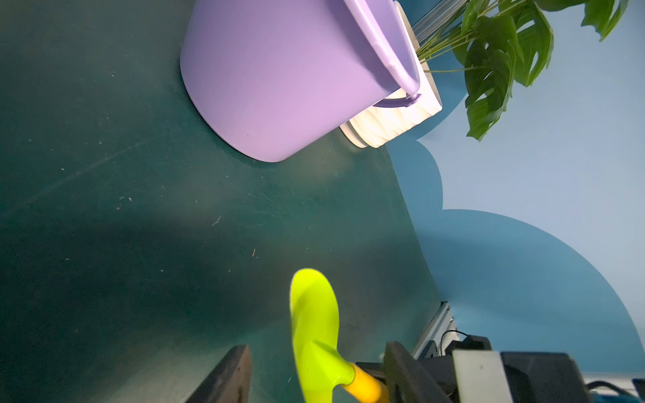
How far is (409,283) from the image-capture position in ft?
1.579

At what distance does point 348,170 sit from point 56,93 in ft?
1.180

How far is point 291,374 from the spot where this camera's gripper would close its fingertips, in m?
0.158

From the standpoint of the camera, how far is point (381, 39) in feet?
0.454

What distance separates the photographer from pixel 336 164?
401mm

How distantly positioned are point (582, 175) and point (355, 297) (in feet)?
1.783

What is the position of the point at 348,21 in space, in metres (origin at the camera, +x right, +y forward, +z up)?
(0.018, 0.135, 0.108)

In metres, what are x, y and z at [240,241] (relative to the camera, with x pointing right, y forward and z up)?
(-0.076, 0.219, -0.025)

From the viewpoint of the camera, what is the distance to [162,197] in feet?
0.593

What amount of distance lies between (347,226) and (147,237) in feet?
0.882

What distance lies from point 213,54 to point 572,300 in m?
0.756

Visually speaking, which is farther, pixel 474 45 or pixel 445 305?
pixel 445 305

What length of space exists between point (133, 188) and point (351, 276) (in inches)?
10.83

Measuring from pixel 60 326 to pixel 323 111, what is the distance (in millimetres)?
219

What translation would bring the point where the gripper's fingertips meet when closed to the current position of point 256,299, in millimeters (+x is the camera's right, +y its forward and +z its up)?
(-59, 119, -25)

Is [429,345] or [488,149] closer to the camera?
[429,345]

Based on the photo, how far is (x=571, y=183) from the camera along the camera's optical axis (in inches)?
18.67

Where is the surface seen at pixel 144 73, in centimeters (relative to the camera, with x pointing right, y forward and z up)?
(-15.4, 19.9, 11.6)

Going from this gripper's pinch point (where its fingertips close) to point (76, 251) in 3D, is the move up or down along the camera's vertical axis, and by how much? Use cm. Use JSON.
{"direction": "up", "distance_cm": 3.0}

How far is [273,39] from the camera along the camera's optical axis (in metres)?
0.153

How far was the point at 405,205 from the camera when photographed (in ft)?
1.990

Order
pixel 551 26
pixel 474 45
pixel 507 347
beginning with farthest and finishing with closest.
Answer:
pixel 507 347
pixel 474 45
pixel 551 26

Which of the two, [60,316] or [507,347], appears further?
[507,347]

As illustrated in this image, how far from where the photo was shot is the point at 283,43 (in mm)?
153

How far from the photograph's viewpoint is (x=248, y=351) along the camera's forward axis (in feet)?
0.310

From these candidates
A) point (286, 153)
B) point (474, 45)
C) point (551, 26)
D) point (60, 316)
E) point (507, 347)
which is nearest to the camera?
point (60, 316)

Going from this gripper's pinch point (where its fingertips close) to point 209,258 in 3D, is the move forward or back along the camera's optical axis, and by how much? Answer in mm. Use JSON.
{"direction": "forward", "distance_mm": 99}
